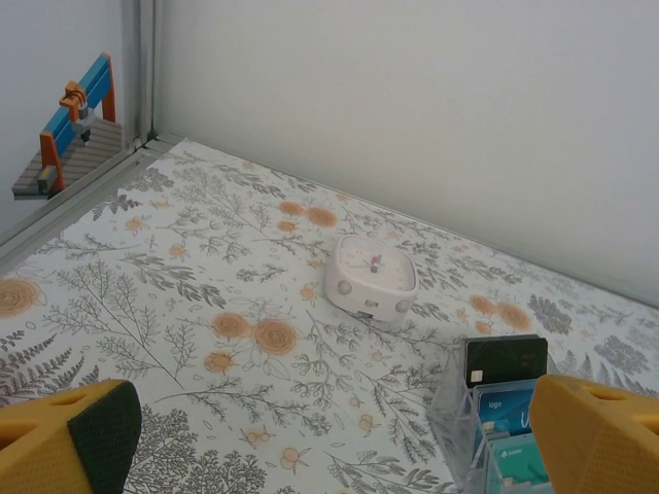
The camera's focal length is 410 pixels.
Is a leftward move in the image the correct choice for getting from the white clock at pixel column 372, row 278 to the teal credit card at pixel column 516, row 457?
1. yes
2. no
=> 2.
Suppose the teal credit card at pixel column 516, row 457 is rotated so it points at the white clock at pixel column 372, row 278. Does it then point right or left in the camera's view?
1. left
2. right
=> 1.
